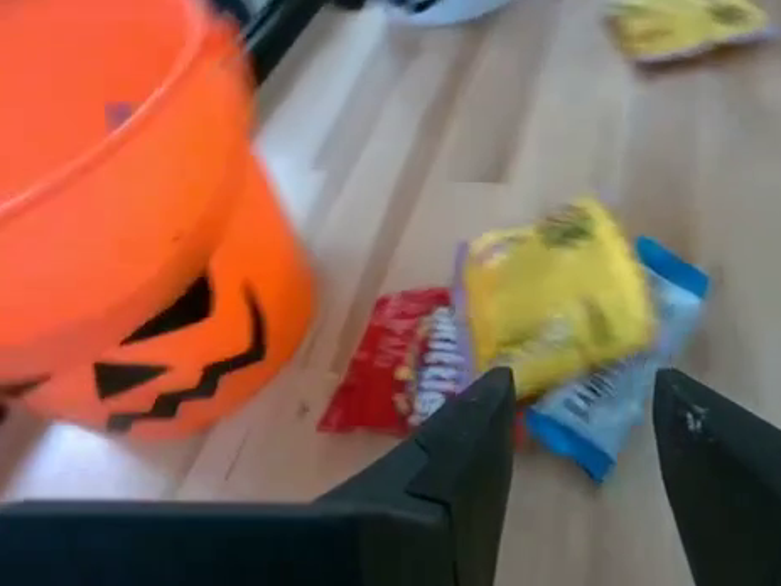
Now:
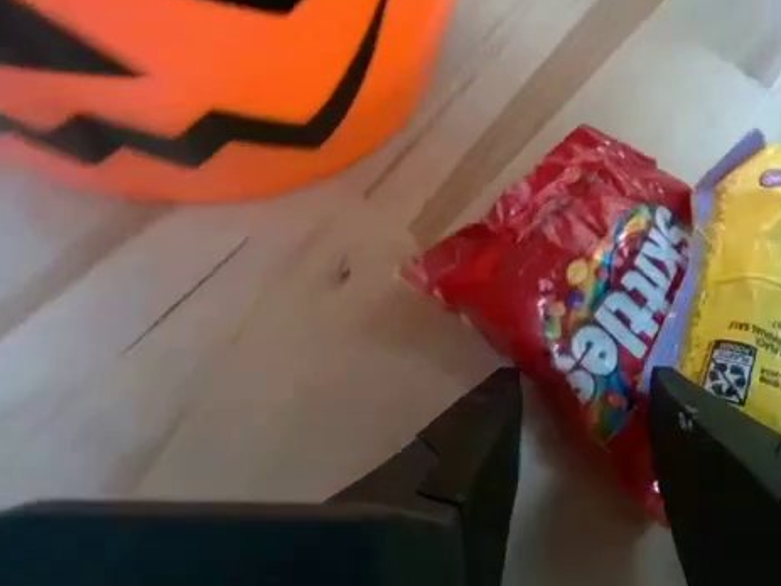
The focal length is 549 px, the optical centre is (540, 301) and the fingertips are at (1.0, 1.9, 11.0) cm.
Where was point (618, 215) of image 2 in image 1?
[413, 329]
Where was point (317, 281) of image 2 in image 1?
[293, 418]
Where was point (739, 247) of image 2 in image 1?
[477, 297]
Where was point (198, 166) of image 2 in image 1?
[214, 394]
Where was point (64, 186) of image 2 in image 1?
[167, 435]
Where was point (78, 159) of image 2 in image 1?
[166, 418]
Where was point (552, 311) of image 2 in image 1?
[397, 399]
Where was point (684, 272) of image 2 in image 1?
[459, 333]
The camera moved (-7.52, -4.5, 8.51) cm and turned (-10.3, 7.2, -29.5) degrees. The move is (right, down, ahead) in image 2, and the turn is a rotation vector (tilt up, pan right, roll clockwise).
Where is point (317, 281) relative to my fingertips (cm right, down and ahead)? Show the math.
Match in image 1: (293, 418)
Lens distortion: small
Without the rotation = (293, 418) rotated by (10.3, -7.2, 29.5) degrees = (205, 163)
Parallax in y = 163 - 281 = -118 px
Pixels from centre = 163 - 301 = -138 px
Depth = (focal length · move down - pixels from centre · move ahead) / parallax = (549 · (-4.5) - (-138) · 8.51) / (-118) = (-2470.5 - (-1174.38)) / (-118) = -1296.12 / (-118) = 11.0 cm
Right of the camera = (x - centre x) · depth / focal length = (317 - 540) · 11.0 / 549 = -4.5 cm
Down from the camera = (y - centre y) · depth / focal length = (281 - 301) · 11.0 / 549 = -0.4 cm
Offset = (right, down, depth) - fingertips = (-4.5, -0.4, 11.0) - (1.0, 1.9, 11.0) = (-5.5, -2.3, 0.0) cm
Would closing now pinch that exact spot? no
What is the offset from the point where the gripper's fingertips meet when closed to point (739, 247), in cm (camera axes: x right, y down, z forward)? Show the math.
Match in image 1: (477, 297)
Lens distortion: small
Without the rotation = (477, 297) rotated by (10.3, -7.2, 29.5) degrees = (443, 150)
Parallax in x = 443 - 739 = -296 px
Pixels from centre = 443 - 540 = -97 px
Depth = (focal length · move right - pixels from centre · move ahead) / parallax = (549 · (-7.52) - (-97) · 8.51) / (-296) = (-4128.48 - (-825.47)) / (-296) = -3303.01 / (-296) = 11.2 cm
Right of the camera = (x - centre x) · depth / focal length = (739 - 540) · 11.2 / 549 = 4.1 cm
Down from the camera = (y - centre y) · depth / focal length = (247 - 301) · 11.2 / 549 = -1.1 cm
Offset = (right, down, depth) - fingertips = (4.1, -1.1, 11.2) - (1.0, 1.9, 11.0) = (3.1, -3.0, 0.2) cm
Would closing now pinch that exact spot? no
